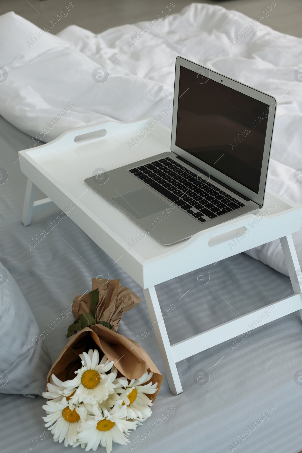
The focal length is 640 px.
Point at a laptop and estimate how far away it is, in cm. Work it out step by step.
Position in the image: (199, 160)
Edge pixels: (143, 228), (256, 90)
Apparent size = sqrt((256 - 143)^2 + (228 - 90)^2) = 178 px
Actual size: about 32.0 cm
Distance from the camera = focal length * actual size / apparent size = 640 * 32.0 / 178 = 115.1 cm
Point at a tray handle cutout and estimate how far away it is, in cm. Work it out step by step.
Position in the image: (226, 236)
Edge pixels: (208, 244), (246, 228)
Apparent size = sqrt((246 - 208)^2 + (244 - 228)^2) = 41 px
Actual size: about 6.9 cm
Distance from the camera = focal length * actual size / apparent size = 640 * 6.9 / 41 = 107.7 cm
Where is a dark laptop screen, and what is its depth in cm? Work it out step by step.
Position in the image: (221, 127)
Edge pixels: (180, 66), (258, 189)
Apparent size = sqrt((258 - 180)^2 + (189 - 66)^2) = 146 px
Actual size: about 26.2 cm
Distance from the camera = focal length * actual size / apparent size = 640 * 26.2 / 146 = 114.8 cm
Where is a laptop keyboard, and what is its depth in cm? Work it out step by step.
Position in the image: (186, 189)
Edge pixels: (131, 169), (237, 209)
Apparent size = sqrt((237 - 131)^2 + (209 - 169)^2) = 113 px
Actual size: about 20.7 cm
Distance from the camera = focal length * actual size / apparent size = 640 * 20.7 / 113 = 117.2 cm
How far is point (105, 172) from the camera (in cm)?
123.1
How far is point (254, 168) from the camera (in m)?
1.095
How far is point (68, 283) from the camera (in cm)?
128.8
